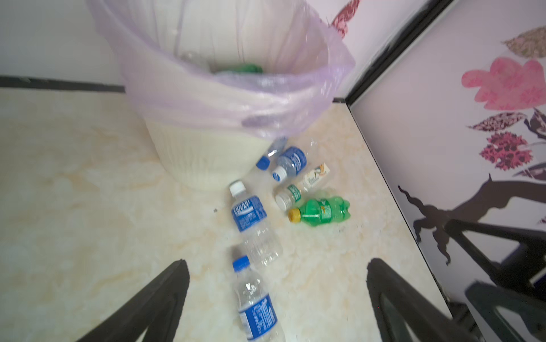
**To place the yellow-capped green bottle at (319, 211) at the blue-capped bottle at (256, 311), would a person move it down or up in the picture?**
down

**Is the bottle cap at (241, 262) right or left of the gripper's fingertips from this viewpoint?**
left

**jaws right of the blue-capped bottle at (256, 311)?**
yes

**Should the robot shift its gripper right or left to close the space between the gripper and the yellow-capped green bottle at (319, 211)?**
right

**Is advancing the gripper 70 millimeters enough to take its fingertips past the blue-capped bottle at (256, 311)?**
no

